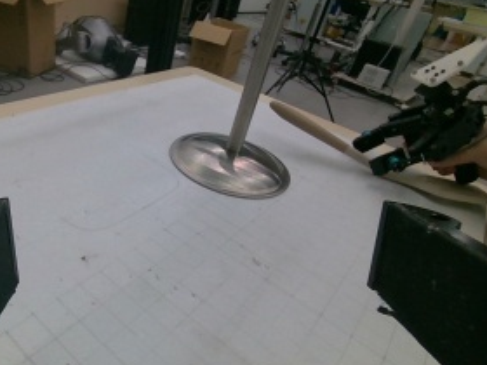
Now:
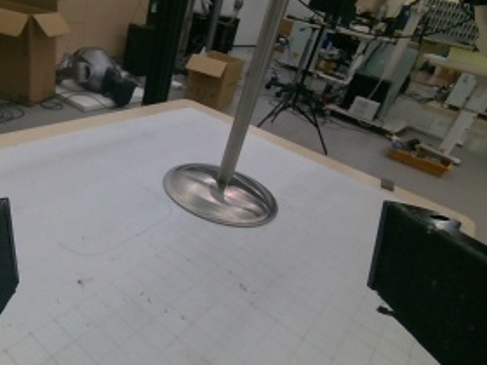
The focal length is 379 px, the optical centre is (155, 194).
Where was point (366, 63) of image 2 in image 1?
[376, 28]
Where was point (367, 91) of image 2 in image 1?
[377, 58]
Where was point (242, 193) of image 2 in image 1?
[253, 164]
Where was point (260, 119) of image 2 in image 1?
[267, 88]
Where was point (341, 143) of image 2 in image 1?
[349, 112]
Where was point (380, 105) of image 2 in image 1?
[389, 72]
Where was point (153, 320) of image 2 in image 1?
[163, 298]
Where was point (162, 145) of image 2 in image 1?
[167, 114]
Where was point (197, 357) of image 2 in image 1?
[209, 336]
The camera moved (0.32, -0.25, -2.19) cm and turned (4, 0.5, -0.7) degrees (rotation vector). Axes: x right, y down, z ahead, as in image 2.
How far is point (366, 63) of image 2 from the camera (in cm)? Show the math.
Match in image 1: (376, 28)
Lens distortion: small
Corrected for the turn = (376, 28) rotated by (-4, -0.5, 0.7) degrees = (367, 62)
Shift in x = 367 - 366 = 1 px, too small to triangulate
Depth ≈ 344.8 cm
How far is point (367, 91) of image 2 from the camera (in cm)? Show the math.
Match in image 1: (377, 58)
Lens distortion: small
Corrected for the turn = (377, 58) rotated by (-4, -0.5, 0.7) degrees = (369, 90)
Shift in x = 369 - 367 = 2 px, too small to triangulate
Depth ≈ 339.1 cm
